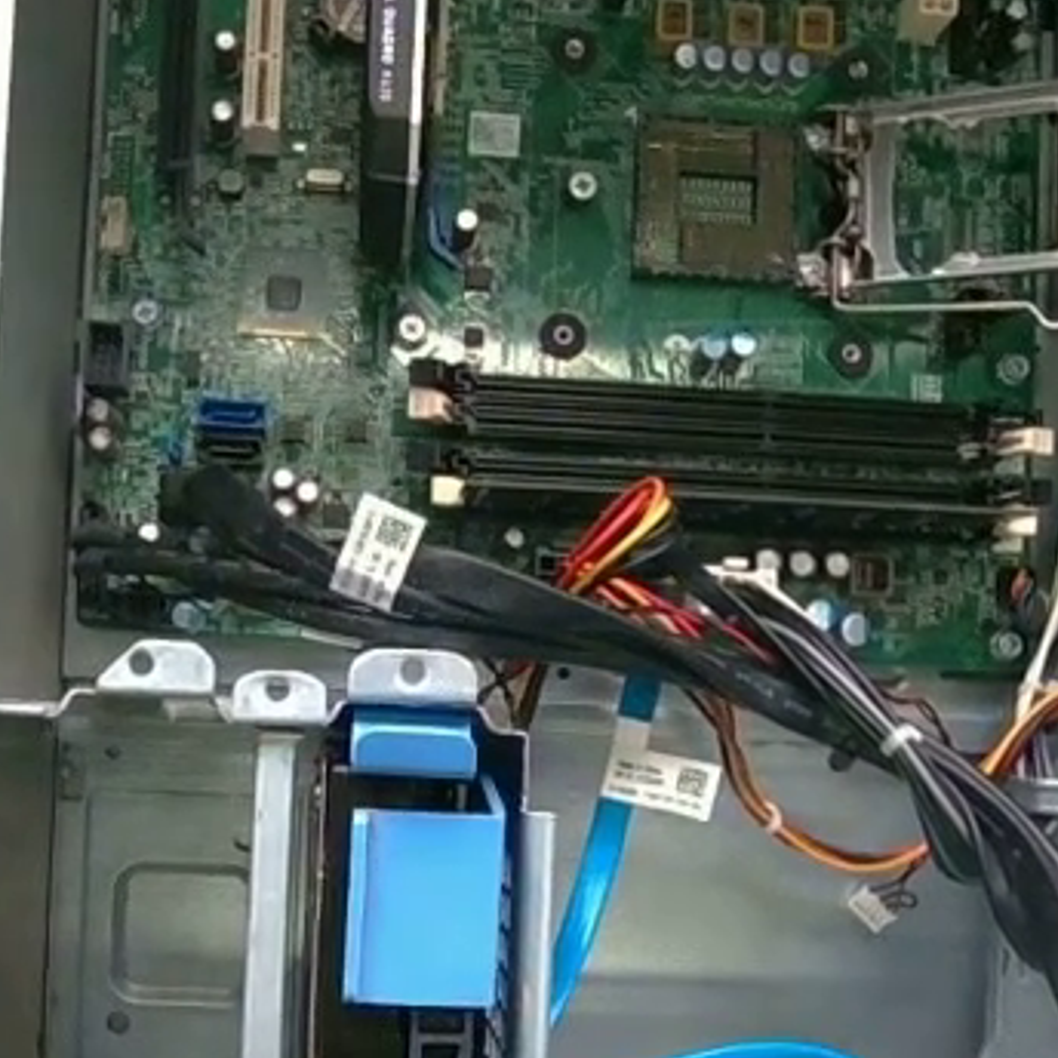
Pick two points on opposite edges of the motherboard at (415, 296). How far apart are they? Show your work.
True span: about 22.6 cm
Endpoints: (91, 293), (1005, 304)
Span in the image = sqrt((1005 - 91)^2 + (304 - 293)^2) = 914 px
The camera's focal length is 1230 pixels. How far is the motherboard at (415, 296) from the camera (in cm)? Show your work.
Distance = focal length * true span / span in the image = 1230 * 22.6 / 914 = 30.4 cm
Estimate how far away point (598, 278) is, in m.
0.311
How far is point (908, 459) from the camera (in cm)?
30.5
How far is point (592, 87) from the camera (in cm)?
31.2
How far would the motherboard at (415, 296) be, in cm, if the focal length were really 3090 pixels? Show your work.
Distance = focal length * true span / span in the image = 3090 * 22.6 / 914 = 76.4 cm
